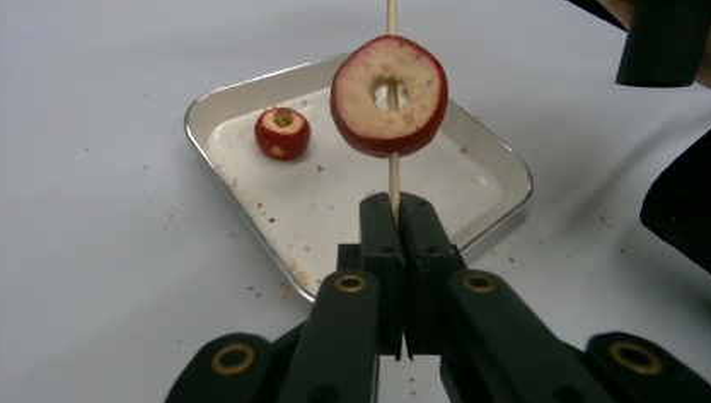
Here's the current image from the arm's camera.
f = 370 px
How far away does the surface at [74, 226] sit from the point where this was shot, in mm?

162mm

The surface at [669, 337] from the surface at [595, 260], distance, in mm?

45mm

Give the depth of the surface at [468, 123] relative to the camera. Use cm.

22.9cm

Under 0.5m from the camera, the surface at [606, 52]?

yes

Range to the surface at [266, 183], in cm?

19.1cm

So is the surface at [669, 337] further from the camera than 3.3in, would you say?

yes

